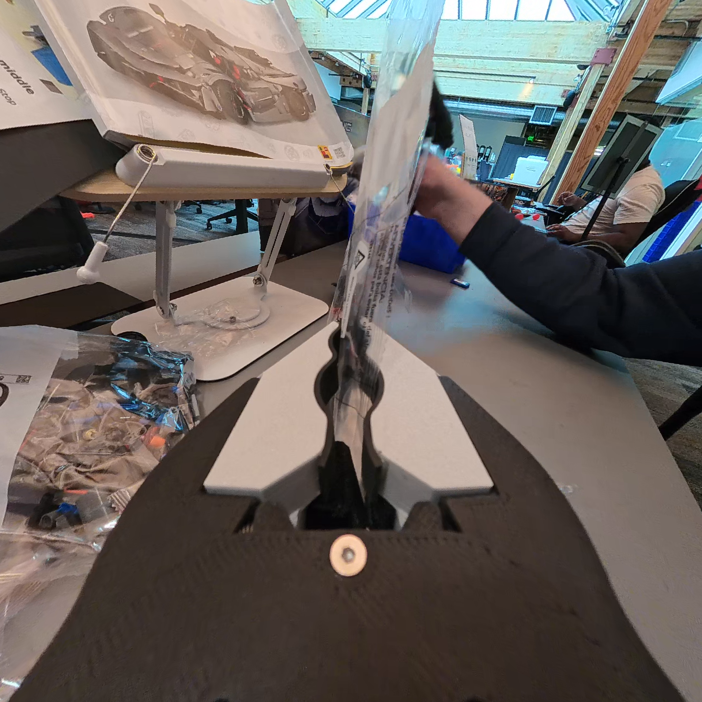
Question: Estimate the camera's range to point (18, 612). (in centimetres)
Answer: 13.7 centimetres

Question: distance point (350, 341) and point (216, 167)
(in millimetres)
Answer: 210 millimetres

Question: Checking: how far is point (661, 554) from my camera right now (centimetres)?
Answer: 20.5 centimetres

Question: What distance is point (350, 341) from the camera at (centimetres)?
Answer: 11.1 centimetres

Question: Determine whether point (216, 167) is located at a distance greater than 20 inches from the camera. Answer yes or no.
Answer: No

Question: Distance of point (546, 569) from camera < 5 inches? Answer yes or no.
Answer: Yes

